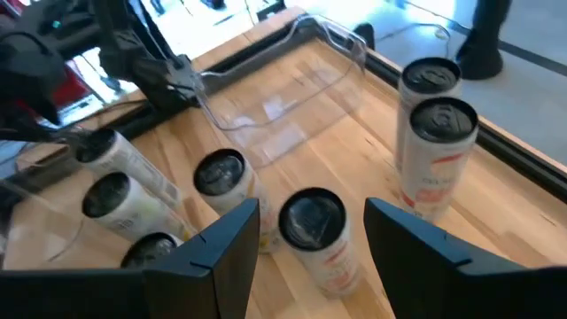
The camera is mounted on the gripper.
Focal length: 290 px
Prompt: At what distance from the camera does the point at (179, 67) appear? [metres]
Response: 0.667

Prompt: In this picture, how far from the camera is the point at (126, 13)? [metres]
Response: 0.492

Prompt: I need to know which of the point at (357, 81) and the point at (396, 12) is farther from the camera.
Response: point at (396, 12)

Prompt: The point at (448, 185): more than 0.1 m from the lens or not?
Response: yes

